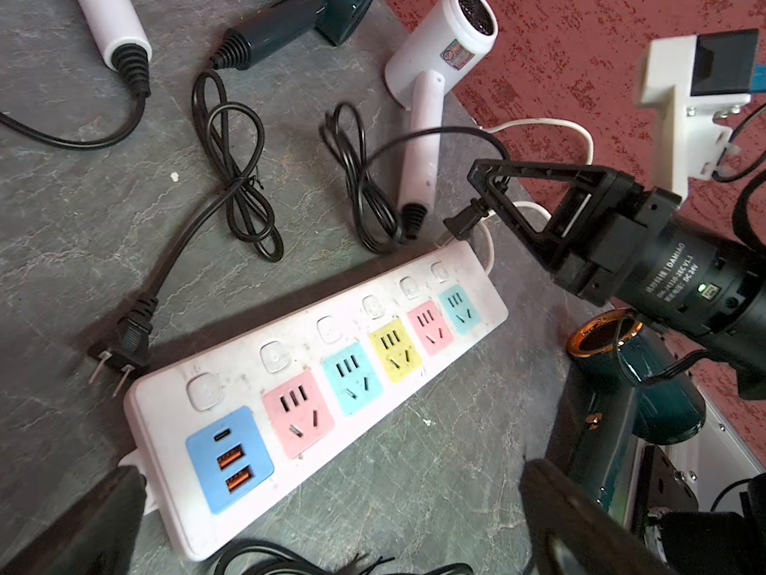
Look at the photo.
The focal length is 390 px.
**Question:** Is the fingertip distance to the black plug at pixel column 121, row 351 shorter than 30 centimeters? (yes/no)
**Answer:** Yes.

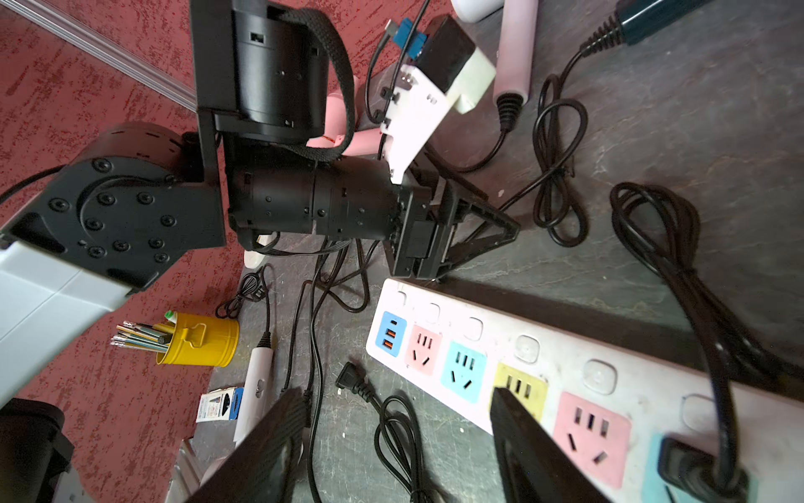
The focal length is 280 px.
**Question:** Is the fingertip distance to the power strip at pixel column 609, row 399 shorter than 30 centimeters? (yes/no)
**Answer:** Yes.

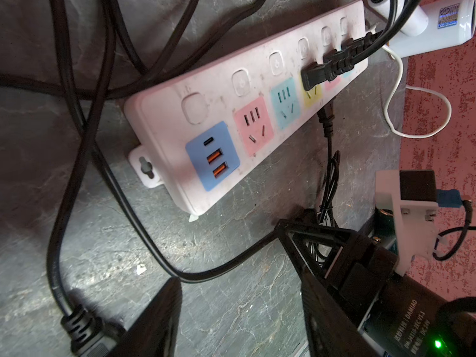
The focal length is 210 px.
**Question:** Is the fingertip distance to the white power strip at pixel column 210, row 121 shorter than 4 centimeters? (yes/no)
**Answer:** No.

